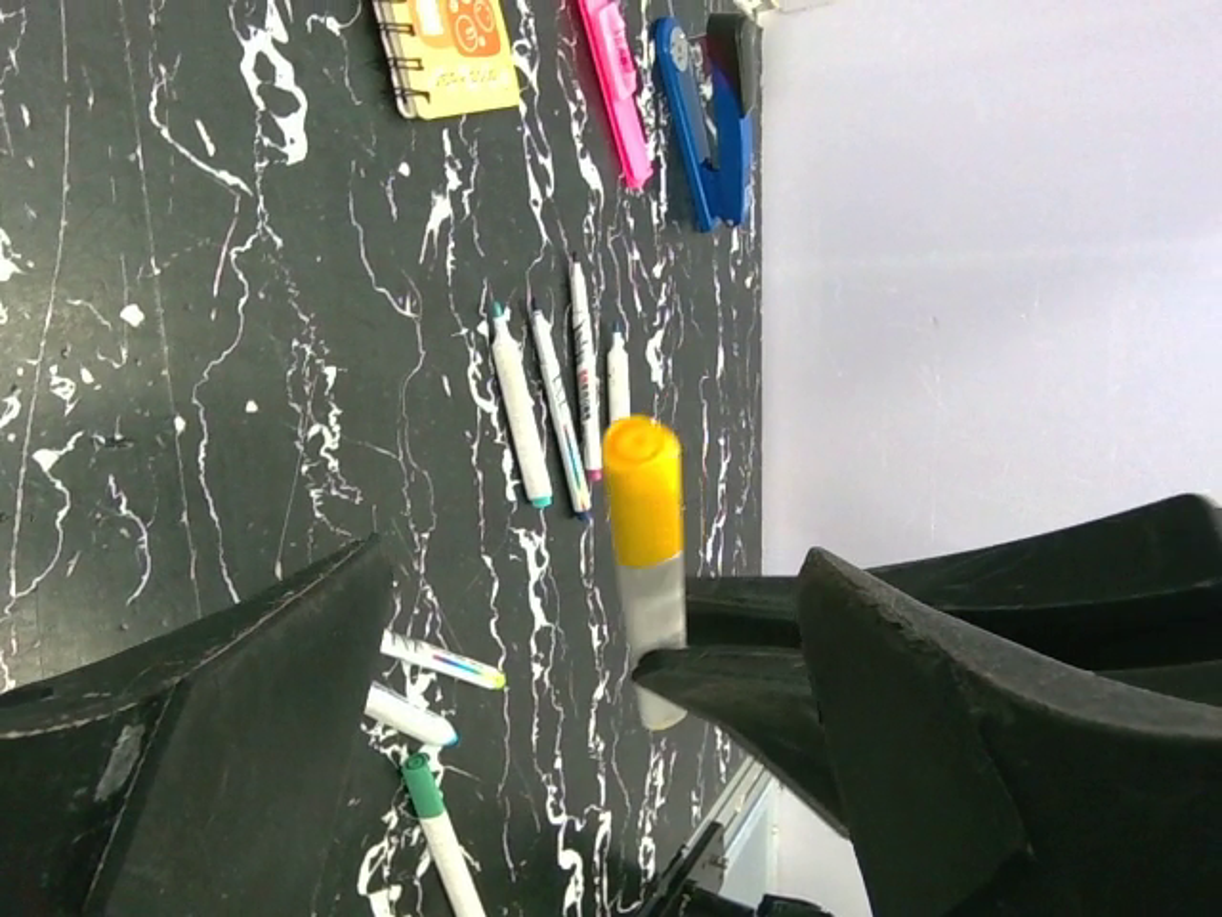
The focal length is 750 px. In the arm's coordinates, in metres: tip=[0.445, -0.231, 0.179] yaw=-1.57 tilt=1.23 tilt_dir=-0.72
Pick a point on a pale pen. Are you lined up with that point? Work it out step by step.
Pale pen: pixel (655, 608)
Where the gripper would land, going straight down: (588, 558)
Offset right in the picture ≈ 0.008 m
Offset up in the picture ≈ -0.011 m
Picture right, in the arm's axes = (cos(yaw), sin(yaw)) = (cos(-1.57), sin(-1.57)) = (0.001, -1.000)
Picture up, in the arm's axes = (-sin(yaw), cos(yaw)) = (1.000, 0.001)
Move = offset right * picture right + offset up * picture up = 0.008 * (0.001, -1.000) + (-0.011) * (1.000, 0.001) = (-0.011, -0.008) m
Target = tip + move = (0.445, -0.231) + (-0.011, -0.008) = (0.434, -0.239) m
Length of the move = sqrt((-0.011)^2 + (-0.008)^2) = 0.014 m
Lined up (within 0.02 m)? 0.014 < 0.02, so yes
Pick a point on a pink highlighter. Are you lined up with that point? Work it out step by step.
Pink highlighter: pixel (611, 86)
Where the gripper would land, going straight down: (588, 558)
Offset right in the picture ≈ 0.281 m
Offset up in the picture ≈ 0.220 m
Picture right, in the arm's axes = (cos(yaw), sin(yaw)) = (cos(-1.57), sin(-1.57)) = (0.001, -1.000)
Picture up, in the arm's axes = (-sin(yaw), cos(yaw)) = (1.000, 0.001)
Move = offset right * picture right + offset up * picture up = 0.281 * (0.001, -1.000) + 0.220 * (1.000, 0.001) = (0.220, -0.281) m
Target = tip + move = (0.445, -0.231) + (0.220, -0.281) = (0.665, -0.512) m
Length of the move = sqrt(0.220^2 + (-0.281)^2) = 0.357 m
Lined up (within 0.02 m)? 0.357 >= 0.02, so no
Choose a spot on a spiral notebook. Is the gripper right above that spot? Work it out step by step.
Spiral notebook: pixel (449, 41)
Where the gripper would land, going straight down: (588, 558)
Offset right in the picture ≈ 0.133 m (measured in the arm's xy plane; from this camera angle, the point appears left of the landing spot)
Offset up in the picture ≈ 0.186 m
Picture right, in the arm's axes = (cos(yaw), sin(yaw)) = (cos(-1.57), sin(-1.57)) = (0.001, -1.000)
Picture up, in the arm's axes = (-sin(yaw), cos(yaw)) = (1.000, 0.001)
Move = offset right * picture right + offset up * picture up = 0.133 * (0.001, -1.000) + 0.186 * (1.000, 0.001) = (0.186, -0.133) m
Target = tip + move = (0.445, -0.231) + (0.186, -0.133) = (0.631, -0.364) m
Length of the move = sqrt(0.186^2 + (-0.133)^2) = 0.229 m
Lined up (within 0.02 m)? 0.229 >= 0.02, so no
